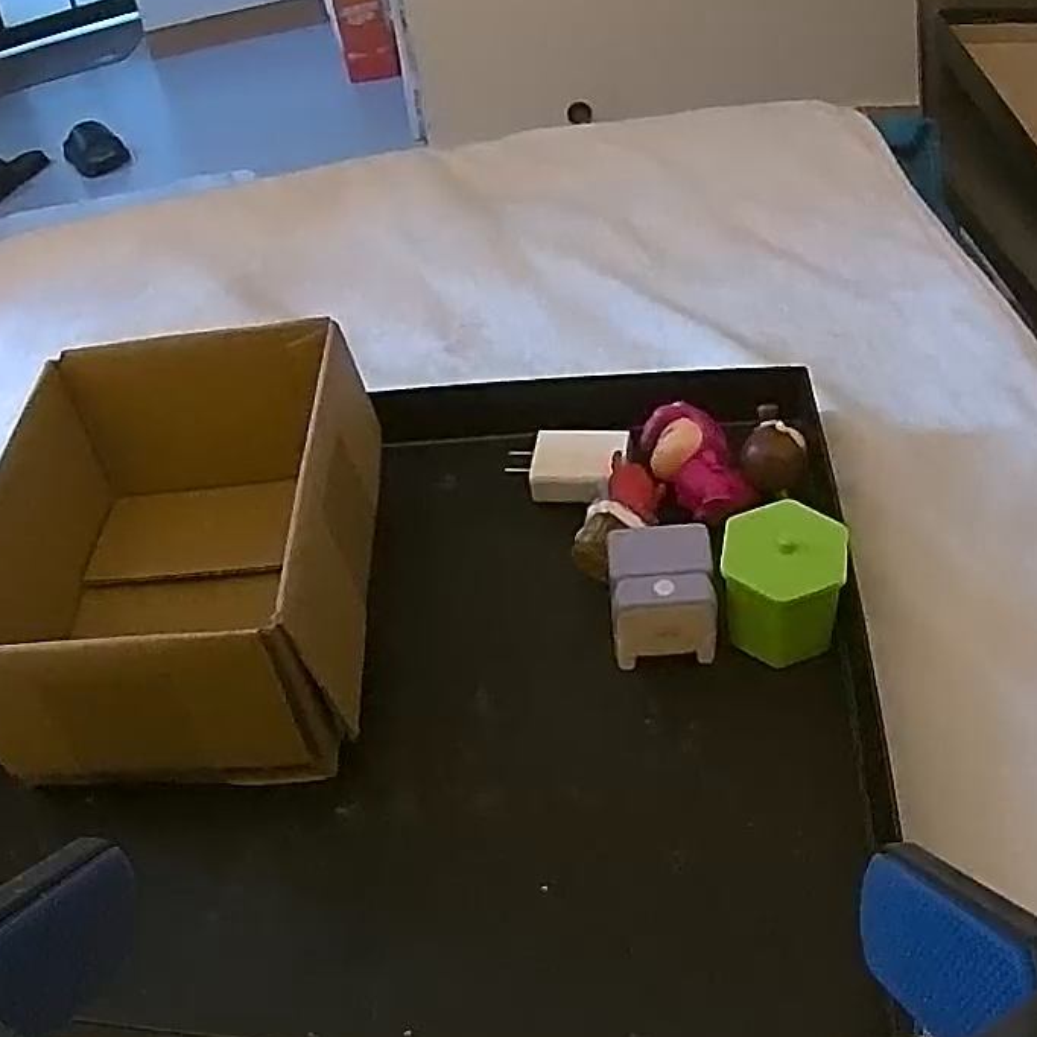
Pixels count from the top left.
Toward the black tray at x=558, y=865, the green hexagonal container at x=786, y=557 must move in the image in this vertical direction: down.
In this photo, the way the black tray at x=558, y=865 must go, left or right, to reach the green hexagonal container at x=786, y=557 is right.
